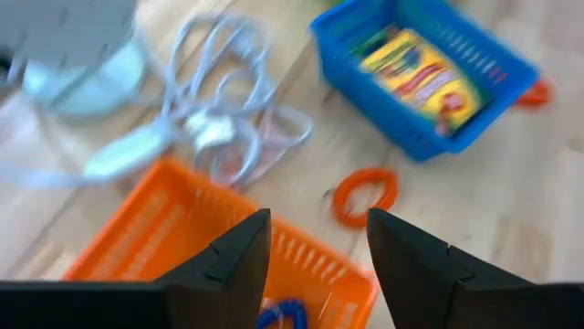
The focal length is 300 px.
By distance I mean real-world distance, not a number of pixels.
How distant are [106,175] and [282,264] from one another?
0.133 meters

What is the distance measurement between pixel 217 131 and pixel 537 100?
0.987ft

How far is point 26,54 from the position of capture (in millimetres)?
164

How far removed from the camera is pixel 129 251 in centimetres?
18.3

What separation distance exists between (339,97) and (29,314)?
26.8cm

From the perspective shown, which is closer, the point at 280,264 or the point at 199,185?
the point at 199,185

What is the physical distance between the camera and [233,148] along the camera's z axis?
7.75 inches

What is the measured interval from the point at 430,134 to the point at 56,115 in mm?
304

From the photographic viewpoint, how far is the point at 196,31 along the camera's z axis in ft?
0.996

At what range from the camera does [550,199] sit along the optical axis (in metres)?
0.247

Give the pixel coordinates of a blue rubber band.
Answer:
(282, 314)

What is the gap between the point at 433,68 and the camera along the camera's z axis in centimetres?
25.3

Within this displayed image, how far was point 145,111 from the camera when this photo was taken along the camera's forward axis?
26.2 cm

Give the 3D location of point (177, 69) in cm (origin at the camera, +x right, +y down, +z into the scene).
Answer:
(-11.2, -9.3, 28.1)

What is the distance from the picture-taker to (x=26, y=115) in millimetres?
256

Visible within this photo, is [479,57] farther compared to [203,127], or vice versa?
[479,57]

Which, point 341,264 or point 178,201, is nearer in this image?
point 341,264

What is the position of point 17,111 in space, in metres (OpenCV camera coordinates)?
(-0.243, -0.049, 0.257)
